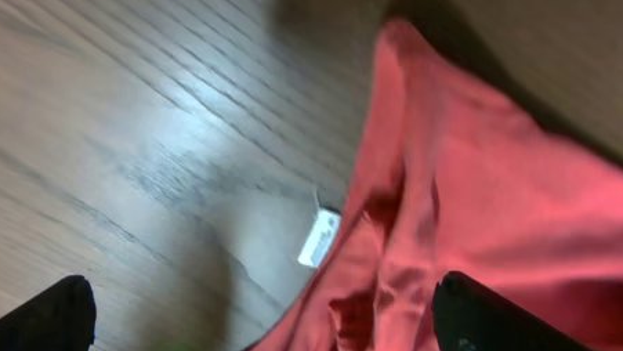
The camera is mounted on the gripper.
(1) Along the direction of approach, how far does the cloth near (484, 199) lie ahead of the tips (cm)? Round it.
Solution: Roughly 9 centimetres
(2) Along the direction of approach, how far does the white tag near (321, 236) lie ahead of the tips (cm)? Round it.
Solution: Roughly 10 centimetres
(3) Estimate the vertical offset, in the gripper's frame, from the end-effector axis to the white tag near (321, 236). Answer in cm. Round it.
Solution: Down 6 centimetres
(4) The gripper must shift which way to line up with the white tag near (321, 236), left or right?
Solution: Right
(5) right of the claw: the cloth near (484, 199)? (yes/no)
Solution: Yes
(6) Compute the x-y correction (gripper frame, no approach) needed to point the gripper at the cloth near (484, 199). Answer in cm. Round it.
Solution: Right 10 centimetres, down 4 centimetres
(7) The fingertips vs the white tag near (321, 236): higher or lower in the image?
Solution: Lower
